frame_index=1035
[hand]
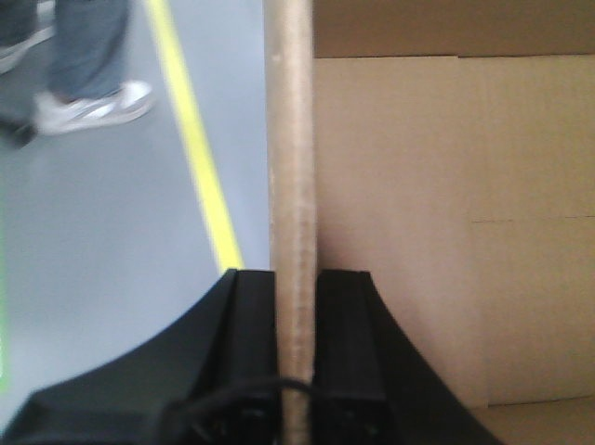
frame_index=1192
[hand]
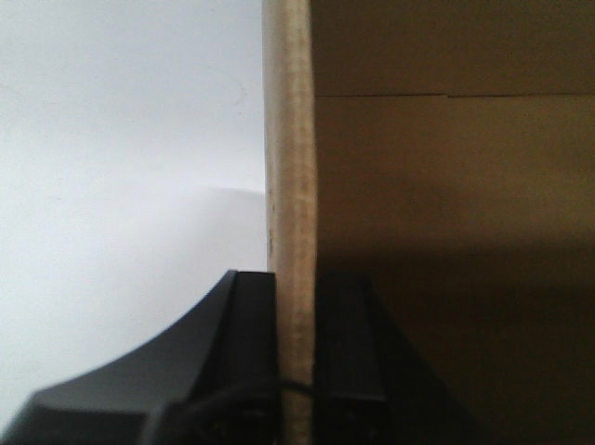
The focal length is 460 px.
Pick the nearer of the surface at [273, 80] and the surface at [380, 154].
surface at [273, 80]

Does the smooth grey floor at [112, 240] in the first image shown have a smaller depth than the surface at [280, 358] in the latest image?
No.

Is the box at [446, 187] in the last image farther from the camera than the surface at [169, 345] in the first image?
Yes.

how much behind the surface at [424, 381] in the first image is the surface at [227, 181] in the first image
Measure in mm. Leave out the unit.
1379

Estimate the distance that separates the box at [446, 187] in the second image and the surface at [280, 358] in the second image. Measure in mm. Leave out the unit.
289

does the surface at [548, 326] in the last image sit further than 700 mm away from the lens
No.

